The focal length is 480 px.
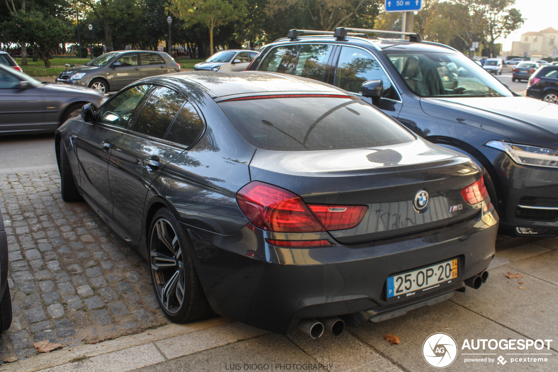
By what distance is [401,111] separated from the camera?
16.0 ft

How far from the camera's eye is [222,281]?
2.61 m

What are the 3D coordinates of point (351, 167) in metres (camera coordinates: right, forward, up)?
(0.38, 2.56, 0.10)

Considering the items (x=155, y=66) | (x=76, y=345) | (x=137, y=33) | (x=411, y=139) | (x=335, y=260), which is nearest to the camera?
(x=335, y=260)

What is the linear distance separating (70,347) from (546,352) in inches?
107

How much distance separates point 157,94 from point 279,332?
7.13 ft

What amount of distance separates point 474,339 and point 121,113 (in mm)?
3244

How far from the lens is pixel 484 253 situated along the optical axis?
2908mm

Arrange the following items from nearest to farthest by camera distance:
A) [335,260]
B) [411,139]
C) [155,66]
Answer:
[335,260] → [411,139] → [155,66]

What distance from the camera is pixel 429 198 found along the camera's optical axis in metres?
2.62

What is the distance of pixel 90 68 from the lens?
1670 centimetres

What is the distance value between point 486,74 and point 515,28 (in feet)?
281

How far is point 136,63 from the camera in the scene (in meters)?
17.7

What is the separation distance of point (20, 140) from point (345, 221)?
29.4 ft

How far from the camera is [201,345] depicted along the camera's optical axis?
2764 millimetres

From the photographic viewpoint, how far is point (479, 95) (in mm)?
5219

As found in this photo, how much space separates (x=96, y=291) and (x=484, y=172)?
3165mm

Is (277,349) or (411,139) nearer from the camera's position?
(277,349)

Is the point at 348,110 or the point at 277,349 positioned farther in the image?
the point at 348,110

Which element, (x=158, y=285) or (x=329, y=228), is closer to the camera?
(x=329, y=228)

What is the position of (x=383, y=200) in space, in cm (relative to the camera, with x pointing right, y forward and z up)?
(53, 247, -7)

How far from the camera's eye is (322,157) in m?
2.74

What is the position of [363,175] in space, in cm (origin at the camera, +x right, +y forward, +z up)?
(43, 247, 5)
